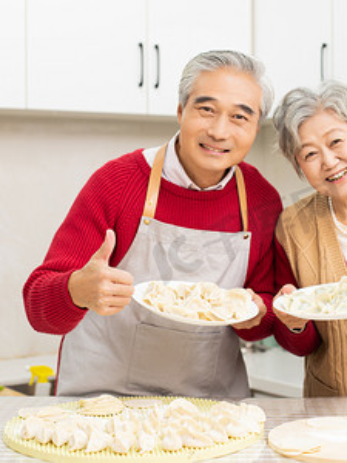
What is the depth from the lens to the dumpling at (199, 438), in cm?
116.9
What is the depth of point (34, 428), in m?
1.210
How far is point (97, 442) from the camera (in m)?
1.167
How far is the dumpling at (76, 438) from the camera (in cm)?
117.2
